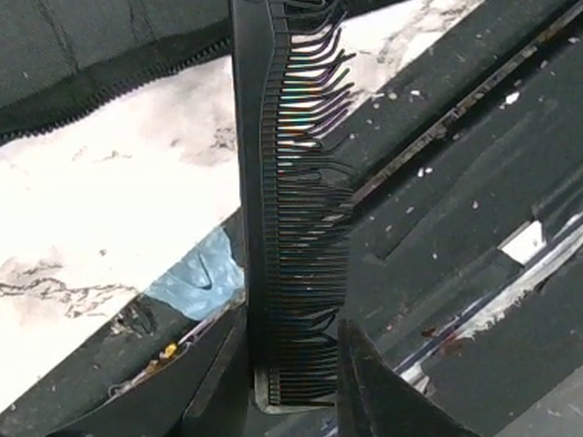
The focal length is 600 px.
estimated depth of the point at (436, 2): 17.3 centimeters
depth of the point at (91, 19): 15.2 centimeters
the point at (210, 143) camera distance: 17.3 centimeters
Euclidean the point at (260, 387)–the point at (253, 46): 7.9 centimeters
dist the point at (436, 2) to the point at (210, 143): 7.6 centimeters
